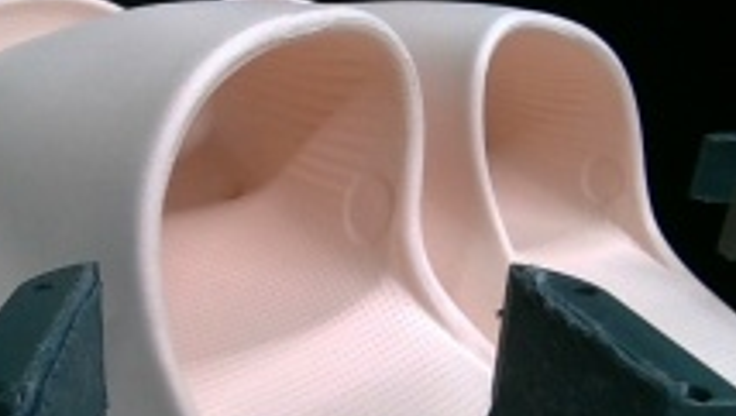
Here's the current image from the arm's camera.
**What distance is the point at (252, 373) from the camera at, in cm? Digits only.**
14.1

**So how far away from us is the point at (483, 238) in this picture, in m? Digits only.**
0.193

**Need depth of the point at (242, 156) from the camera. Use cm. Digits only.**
21.2

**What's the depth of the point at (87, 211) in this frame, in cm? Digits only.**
12.4

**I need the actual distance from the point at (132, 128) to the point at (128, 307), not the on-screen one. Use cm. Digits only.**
3.0

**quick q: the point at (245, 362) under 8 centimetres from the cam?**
no

